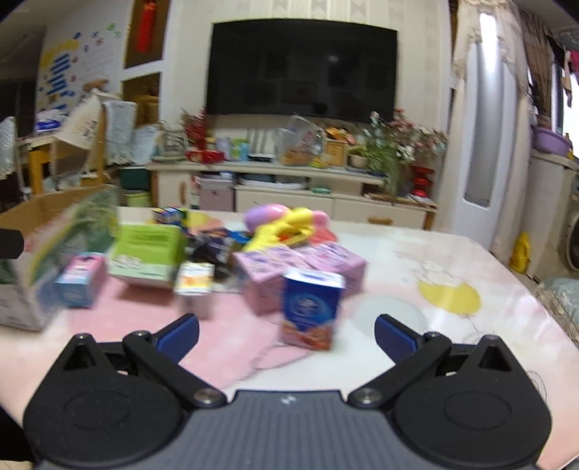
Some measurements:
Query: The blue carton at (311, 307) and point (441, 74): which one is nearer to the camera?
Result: The blue carton at (311, 307) is nearer.
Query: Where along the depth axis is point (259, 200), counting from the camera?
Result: Point (259, 200) sits about 1364 mm away.
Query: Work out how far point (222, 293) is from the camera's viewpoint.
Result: About 310 mm from the camera.
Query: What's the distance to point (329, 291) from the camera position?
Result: It's 222 mm away.
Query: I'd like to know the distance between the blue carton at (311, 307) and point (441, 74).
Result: roughly 1799 mm
